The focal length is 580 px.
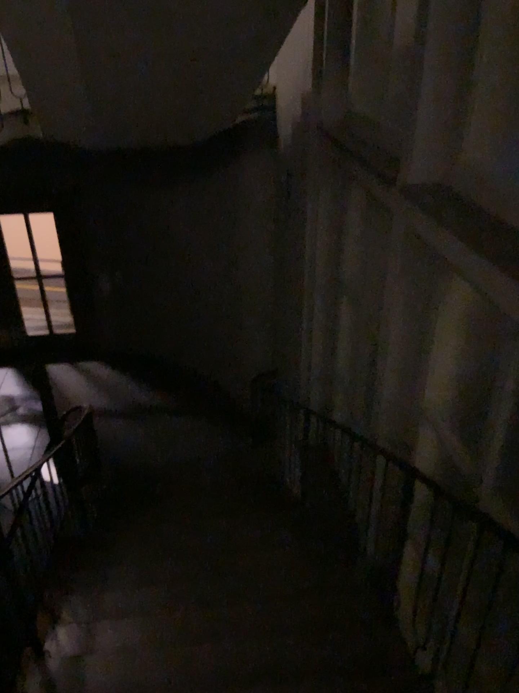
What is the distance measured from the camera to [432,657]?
223 cm

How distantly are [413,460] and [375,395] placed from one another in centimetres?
72

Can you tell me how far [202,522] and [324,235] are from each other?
232 centimetres

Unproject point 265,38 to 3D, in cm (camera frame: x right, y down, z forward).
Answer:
(4, -163, 314)

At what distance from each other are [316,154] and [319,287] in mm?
1026

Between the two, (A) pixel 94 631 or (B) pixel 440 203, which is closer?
(B) pixel 440 203

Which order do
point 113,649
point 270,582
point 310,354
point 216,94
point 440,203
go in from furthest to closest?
1. point 310,354
2. point 216,94
3. point 270,582
4. point 113,649
5. point 440,203

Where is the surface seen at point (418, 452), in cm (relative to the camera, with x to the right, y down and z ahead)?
(88, 62, 316)

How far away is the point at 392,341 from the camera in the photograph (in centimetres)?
302

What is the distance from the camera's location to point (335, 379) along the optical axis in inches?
179

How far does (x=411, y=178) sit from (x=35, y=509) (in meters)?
2.29

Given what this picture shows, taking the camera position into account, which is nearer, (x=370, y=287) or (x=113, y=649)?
(x=113, y=649)

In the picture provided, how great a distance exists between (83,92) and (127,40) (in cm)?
68

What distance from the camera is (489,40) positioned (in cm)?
228

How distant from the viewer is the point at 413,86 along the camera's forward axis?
250cm

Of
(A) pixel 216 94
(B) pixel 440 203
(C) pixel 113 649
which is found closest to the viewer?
(B) pixel 440 203

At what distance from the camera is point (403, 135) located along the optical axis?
108 inches

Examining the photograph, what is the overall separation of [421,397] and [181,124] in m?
2.59

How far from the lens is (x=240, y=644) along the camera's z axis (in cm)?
258

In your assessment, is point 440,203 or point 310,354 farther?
point 310,354

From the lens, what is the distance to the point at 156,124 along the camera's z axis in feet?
13.6

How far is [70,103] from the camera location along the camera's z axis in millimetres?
3598

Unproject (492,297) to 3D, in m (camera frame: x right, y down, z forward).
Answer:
(0.80, -0.14, 1.99)
